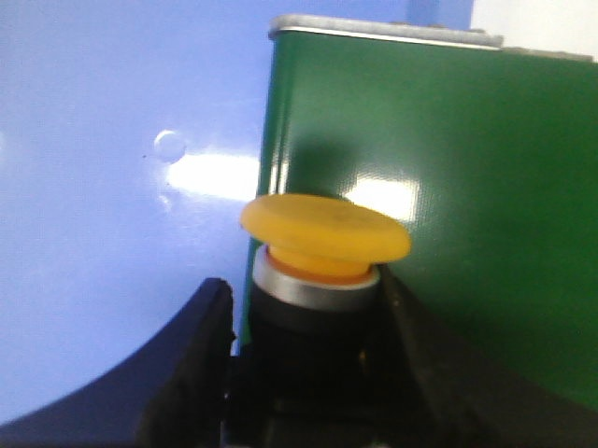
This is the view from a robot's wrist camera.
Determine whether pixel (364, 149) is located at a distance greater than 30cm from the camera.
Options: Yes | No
No
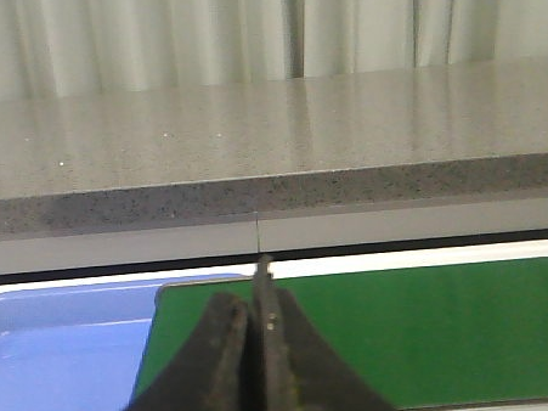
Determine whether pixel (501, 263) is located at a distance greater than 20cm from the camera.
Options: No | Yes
Yes
